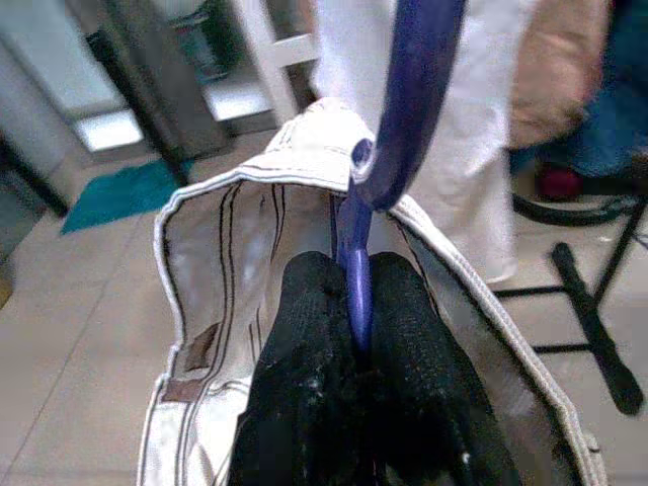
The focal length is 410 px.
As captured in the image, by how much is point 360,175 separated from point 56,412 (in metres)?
1.201

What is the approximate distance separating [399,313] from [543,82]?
1.284ft

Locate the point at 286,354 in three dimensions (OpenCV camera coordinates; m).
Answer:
(-0.006, 0.017, 0.060)

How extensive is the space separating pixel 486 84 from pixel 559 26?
0.081 meters

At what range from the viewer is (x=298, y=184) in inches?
4.14

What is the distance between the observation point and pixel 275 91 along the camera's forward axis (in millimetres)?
1085

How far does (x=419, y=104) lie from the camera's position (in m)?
0.060

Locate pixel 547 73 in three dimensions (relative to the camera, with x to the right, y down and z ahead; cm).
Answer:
(20.1, -14.8, 36.8)

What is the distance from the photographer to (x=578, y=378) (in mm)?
793

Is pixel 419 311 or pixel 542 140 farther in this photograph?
pixel 542 140

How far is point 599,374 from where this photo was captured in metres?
0.787

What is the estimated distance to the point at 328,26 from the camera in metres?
0.562

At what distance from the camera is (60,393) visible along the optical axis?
1.020 m

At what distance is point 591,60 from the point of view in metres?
0.343

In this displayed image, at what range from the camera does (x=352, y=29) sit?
53.7 cm

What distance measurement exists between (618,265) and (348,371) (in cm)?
86.1

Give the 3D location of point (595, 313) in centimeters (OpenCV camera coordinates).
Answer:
(56.8, 15.6, 85.2)

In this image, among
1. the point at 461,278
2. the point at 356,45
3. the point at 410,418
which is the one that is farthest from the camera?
the point at 356,45

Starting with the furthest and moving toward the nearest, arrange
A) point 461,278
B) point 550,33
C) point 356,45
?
point 356,45 → point 550,33 → point 461,278

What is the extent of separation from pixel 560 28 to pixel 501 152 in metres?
0.145

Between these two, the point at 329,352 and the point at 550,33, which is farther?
the point at 550,33

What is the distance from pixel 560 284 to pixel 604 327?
0.448ft

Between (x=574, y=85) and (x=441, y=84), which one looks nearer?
(x=441, y=84)
